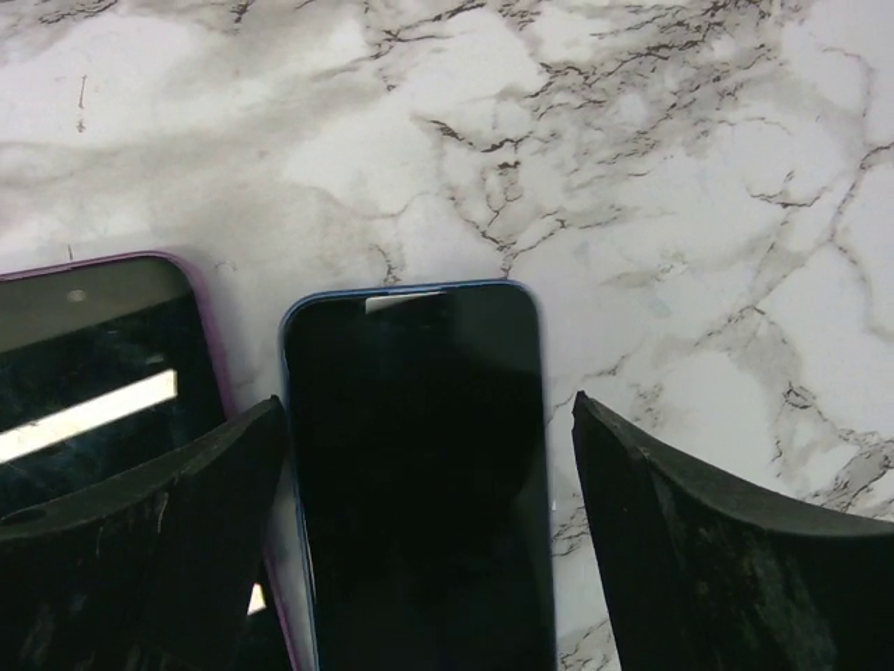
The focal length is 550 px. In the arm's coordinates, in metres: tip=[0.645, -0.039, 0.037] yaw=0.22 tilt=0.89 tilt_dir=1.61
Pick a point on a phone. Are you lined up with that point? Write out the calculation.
Phone: at (414, 383)
Spot straight below the gripper: (424, 408)
Gap right in the image ~ -0.004 m
Gap up in the image ~ 0.007 m
Image right, in the arm's axes = (cos(yaw), sin(yaw)) = (cos(0.22), sin(0.22)) = (0.976, 0.218)
Image up, in the arm's axes = (-sin(yaw), cos(yaw)) = (-0.218, 0.976)
Move = gap right * image right + gap up * image up = -0.004 * (0.976, 0.218) + 0.007 * (-0.218, 0.976) = (-0.005, 0.006) m
Target = tip + move = (0.645, -0.039) + (-0.005, 0.006) = (0.640, -0.033) m
Distance to move = sqrt((-0.005)**2 + 0.006**2) = 0.008 m
Lined up (within 0.02 m)? 0.008 < 0.02, so yes
